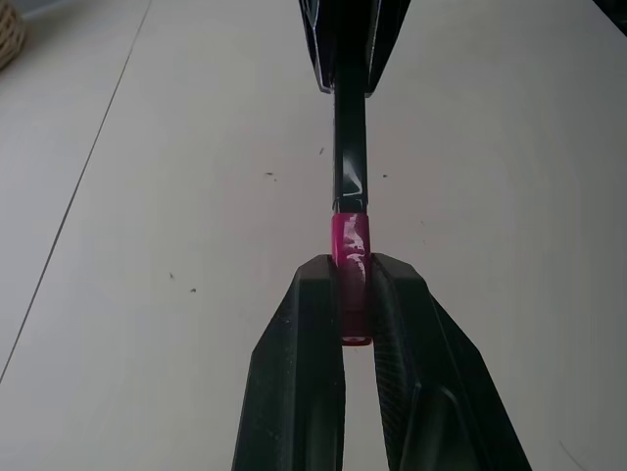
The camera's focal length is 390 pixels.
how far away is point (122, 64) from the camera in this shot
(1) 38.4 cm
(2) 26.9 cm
1
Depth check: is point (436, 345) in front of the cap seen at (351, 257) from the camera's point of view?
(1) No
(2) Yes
2
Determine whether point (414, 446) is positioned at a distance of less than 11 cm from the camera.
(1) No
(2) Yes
2
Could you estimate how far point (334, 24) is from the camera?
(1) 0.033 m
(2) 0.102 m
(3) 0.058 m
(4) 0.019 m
2
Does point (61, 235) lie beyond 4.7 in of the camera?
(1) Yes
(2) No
1
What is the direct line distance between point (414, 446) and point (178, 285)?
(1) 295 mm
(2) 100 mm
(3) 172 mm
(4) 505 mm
3
